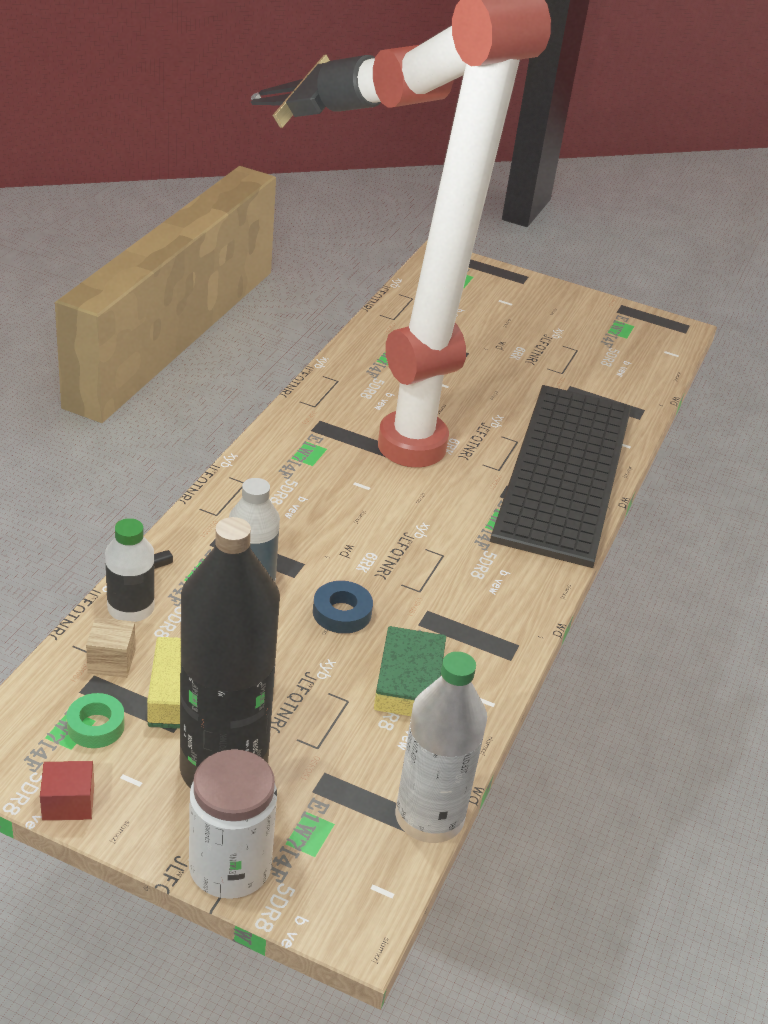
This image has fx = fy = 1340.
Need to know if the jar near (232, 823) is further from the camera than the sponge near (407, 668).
no

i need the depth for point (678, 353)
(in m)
2.05m

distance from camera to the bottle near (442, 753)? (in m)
1.21m

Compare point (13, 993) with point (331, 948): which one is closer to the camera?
point (331, 948)

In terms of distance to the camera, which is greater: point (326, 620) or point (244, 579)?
point (326, 620)

